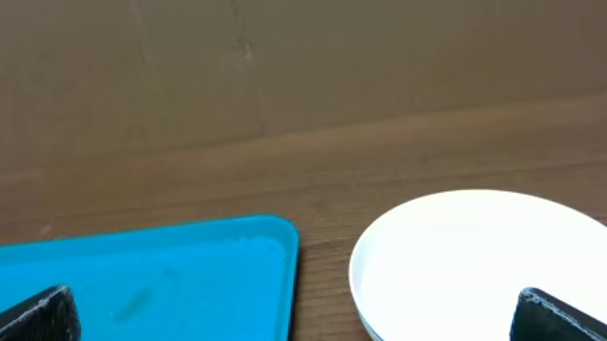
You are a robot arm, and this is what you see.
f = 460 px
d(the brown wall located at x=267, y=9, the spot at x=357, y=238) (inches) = 12.8
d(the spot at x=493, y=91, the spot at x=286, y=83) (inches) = 10.4
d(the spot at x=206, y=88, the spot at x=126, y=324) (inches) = 14.0
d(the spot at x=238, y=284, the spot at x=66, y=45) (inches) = 18.4
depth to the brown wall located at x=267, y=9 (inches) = 22.4
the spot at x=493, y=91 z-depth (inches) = 22.4
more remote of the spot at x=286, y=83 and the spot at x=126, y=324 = spot at x=286, y=83
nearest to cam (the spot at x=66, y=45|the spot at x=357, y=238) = spot at x=357, y=238
